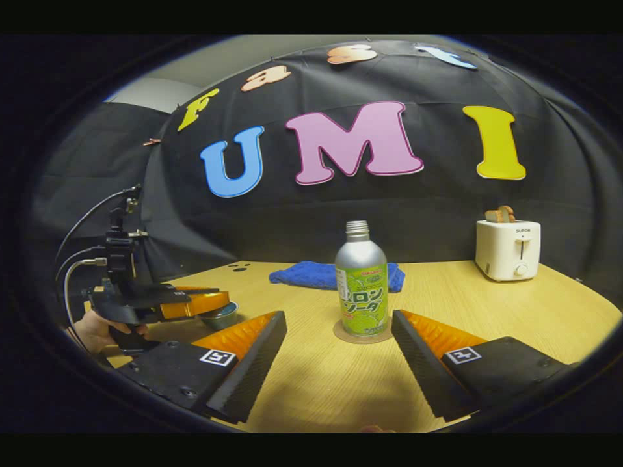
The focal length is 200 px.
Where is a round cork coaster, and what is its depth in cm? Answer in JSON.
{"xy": [360, 340], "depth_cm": 24.8}
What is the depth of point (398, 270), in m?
0.509
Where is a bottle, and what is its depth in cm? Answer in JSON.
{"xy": [360, 262], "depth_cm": 23.7}
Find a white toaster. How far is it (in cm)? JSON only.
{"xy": [502, 252], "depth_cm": 30.8}
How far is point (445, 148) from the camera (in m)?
0.401
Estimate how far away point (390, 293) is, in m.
0.398
